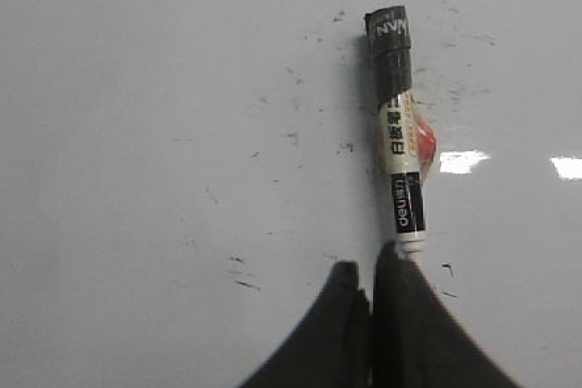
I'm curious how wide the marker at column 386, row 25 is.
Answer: 18 mm
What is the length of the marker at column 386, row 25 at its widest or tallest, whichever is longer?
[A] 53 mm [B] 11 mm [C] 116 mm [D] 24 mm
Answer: [C] 116 mm
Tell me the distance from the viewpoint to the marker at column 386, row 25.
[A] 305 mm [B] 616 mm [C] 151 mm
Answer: [A] 305 mm
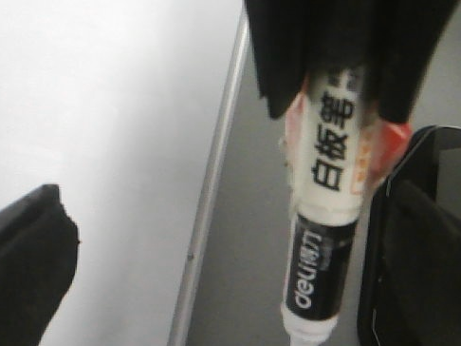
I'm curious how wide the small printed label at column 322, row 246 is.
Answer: 13 mm
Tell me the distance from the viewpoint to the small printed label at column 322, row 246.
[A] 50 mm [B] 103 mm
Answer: [B] 103 mm
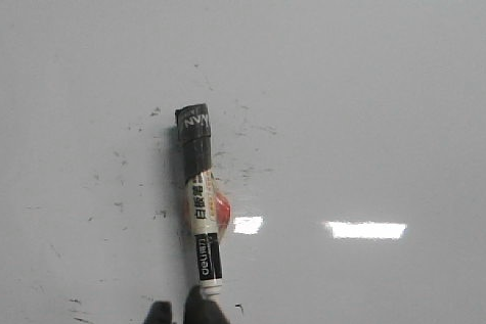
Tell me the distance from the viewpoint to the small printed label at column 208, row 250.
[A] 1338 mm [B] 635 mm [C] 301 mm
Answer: [C] 301 mm
